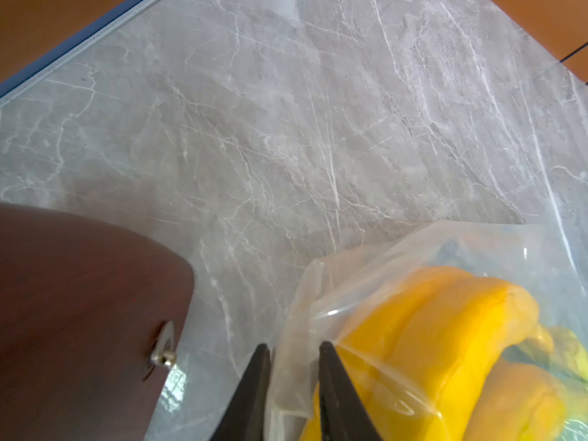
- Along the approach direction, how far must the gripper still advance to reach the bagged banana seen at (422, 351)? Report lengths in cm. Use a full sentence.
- Along the gripper's pointing direction, the bagged banana seen at (422, 351) lies ahead of the fingertips by 1.0 centimetres.
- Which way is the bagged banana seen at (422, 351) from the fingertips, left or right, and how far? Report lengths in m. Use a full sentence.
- To line the gripper up with the bagged banana seen at (422, 351), it needs to move 0.052 metres right.
